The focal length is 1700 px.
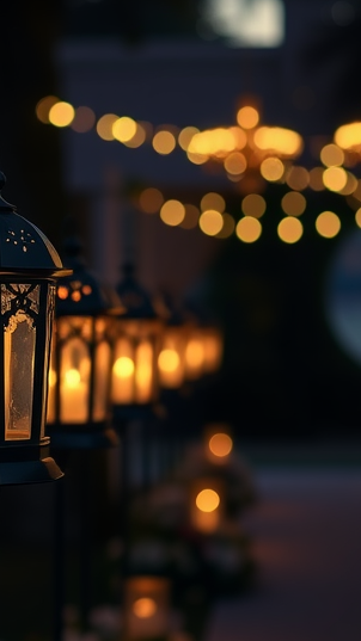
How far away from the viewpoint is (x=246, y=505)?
16704mm

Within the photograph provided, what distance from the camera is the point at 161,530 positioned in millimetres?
12350

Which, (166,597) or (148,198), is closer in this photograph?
(166,597)

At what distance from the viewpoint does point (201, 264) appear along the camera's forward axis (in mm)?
22095

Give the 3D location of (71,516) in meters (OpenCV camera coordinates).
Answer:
(-0.95, 1.71, 14.81)

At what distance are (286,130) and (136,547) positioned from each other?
577 cm

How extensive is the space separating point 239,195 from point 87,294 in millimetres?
18914

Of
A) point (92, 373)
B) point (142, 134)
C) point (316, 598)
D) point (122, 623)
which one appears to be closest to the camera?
point (92, 373)

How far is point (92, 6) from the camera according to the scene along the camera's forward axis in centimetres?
3311

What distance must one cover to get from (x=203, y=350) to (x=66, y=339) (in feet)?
32.8

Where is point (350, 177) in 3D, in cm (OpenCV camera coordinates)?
(187, -157, 1867)

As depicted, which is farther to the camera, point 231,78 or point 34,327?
point 231,78

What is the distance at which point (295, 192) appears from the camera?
76.4ft

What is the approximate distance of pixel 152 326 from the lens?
7.23 m

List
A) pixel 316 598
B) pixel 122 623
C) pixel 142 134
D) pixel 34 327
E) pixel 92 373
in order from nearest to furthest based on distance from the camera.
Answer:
pixel 34 327
pixel 92 373
pixel 122 623
pixel 316 598
pixel 142 134

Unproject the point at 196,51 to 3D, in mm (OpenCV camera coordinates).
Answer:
(174, -2909, 18396)

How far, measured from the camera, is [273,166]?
1766 centimetres

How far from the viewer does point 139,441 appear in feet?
83.9

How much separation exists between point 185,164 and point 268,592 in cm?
879

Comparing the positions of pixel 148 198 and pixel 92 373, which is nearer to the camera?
pixel 92 373

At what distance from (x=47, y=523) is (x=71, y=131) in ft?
20.4

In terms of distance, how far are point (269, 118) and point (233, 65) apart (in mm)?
725

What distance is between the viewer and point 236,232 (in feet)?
84.2
